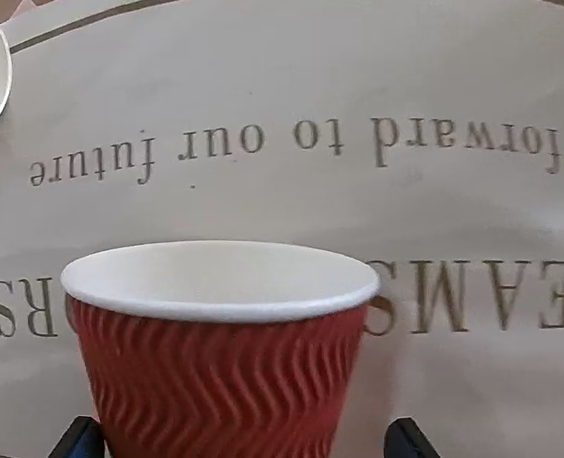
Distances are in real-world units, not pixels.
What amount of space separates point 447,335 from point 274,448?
0.097 meters

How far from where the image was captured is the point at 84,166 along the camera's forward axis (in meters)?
0.174

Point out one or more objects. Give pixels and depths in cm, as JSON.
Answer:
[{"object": "red ribbed paper cup", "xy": [223, 428], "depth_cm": 8.0}]

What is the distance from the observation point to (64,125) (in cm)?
17.6

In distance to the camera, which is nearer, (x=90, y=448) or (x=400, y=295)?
(x=90, y=448)

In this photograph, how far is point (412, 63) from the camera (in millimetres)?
160

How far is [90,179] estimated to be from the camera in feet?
0.568

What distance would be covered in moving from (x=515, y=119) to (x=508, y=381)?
0.109 metres

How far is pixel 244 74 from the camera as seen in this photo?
0.547 ft

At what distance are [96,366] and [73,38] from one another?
0.167m

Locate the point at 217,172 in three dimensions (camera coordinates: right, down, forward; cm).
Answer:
(-2.5, -2.3, 16.7)

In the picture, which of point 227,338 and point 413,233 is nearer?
point 227,338

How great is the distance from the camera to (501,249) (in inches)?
6.06

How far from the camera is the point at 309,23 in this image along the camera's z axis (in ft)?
0.540

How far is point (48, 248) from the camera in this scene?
175mm

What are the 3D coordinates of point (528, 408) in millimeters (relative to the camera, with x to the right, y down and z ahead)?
(110, 71, 149)

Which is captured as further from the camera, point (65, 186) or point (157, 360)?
point (65, 186)
